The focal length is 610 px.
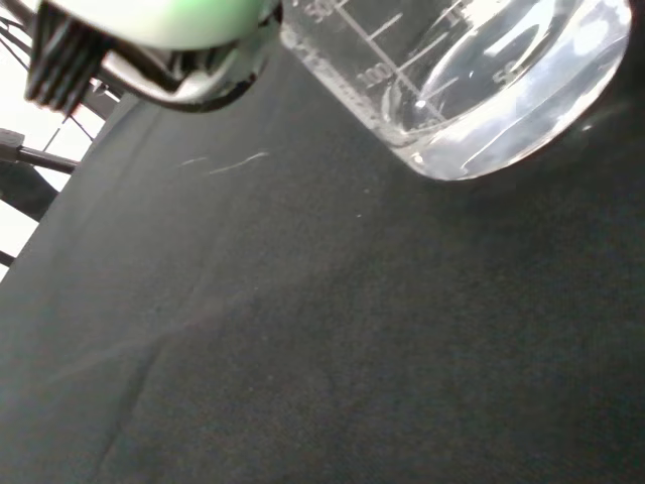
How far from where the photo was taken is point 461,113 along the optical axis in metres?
0.134

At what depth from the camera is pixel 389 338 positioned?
0.137 m

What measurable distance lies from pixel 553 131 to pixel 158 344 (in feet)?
0.526

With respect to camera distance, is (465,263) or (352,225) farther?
(352,225)

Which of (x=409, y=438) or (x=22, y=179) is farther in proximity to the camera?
(x=22, y=179)

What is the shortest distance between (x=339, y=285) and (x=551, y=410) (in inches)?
2.95

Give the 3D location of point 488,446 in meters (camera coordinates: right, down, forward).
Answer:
(0.027, 0.034, 0.103)

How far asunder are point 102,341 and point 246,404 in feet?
0.464

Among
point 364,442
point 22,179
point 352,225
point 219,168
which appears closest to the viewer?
point 364,442

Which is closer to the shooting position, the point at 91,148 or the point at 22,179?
the point at 91,148

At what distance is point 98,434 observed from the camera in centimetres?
22.3

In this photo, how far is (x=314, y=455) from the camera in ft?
0.437

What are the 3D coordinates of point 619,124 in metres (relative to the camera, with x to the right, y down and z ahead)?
(0.059, -0.024, 0.125)

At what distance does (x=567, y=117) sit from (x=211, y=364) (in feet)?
0.406

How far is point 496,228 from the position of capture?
133 mm

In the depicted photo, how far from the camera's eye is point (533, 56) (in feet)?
0.424

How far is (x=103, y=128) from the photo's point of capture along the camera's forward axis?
0.723 meters

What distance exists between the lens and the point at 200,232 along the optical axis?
0.272 metres

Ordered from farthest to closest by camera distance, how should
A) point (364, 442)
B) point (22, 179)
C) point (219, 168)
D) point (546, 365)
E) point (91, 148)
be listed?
point (22, 179) → point (91, 148) → point (219, 168) → point (364, 442) → point (546, 365)

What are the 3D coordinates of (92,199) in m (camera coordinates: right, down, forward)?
(-0.191, -0.036, 0.509)

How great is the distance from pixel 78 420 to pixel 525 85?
20.9 centimetres

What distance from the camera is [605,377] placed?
0.096m

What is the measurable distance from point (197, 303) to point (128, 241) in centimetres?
14.0
